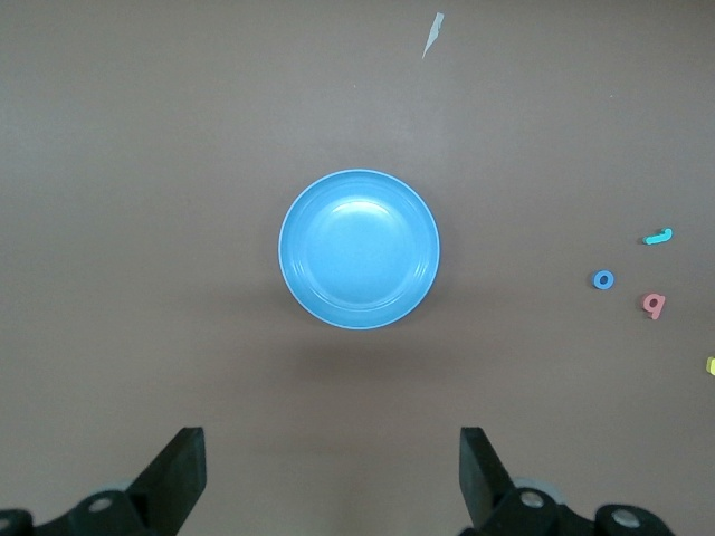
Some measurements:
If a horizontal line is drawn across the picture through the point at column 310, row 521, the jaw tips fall above it.
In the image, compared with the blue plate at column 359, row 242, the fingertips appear lower.
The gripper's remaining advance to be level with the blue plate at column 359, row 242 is 390 millimetres.
